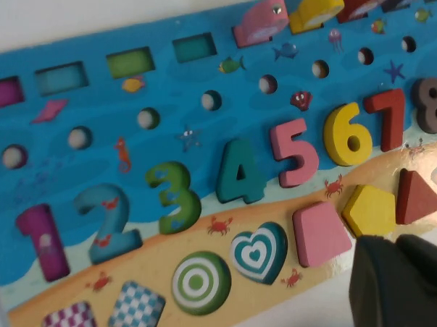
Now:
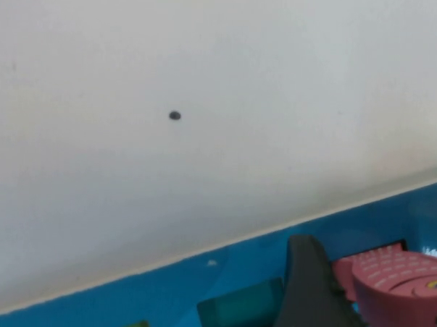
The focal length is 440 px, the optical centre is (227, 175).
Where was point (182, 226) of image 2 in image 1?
[166, 12]
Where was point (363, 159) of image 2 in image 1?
out of view
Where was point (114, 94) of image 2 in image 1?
out of view
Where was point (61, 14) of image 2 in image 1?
out of view
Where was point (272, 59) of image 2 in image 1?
out of view
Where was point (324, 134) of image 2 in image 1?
out of view
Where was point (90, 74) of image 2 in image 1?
out of view
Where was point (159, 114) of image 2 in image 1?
out of view
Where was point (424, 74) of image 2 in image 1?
out of view
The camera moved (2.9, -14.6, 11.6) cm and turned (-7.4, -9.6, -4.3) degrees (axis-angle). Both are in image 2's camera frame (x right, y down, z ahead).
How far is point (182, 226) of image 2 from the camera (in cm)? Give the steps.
In image 1: (166, 12)
Lens distortion: small
With the camera's turn undone = (166, 12) rotated by (7.4, 9.6, 4.3) degrees = (254, -56)
Parallax in y = -56 − 226 = -282 px
Pixels from centre = -56 − 175 = -231 px
Depth = (focal length × move down − pixels from centre × move ahead) ÷ parallax = (440 × (-14.6) − (-231) × 11.6) ÷ (-282) = (-6424 − (-2679.6)) ÷ (-282) = -3744.4 ÷ (-282) = 13.3 cm
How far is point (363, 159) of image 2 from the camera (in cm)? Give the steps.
In image 1: out of view, so can't triangulate
Depth ≈ 14.0 cm
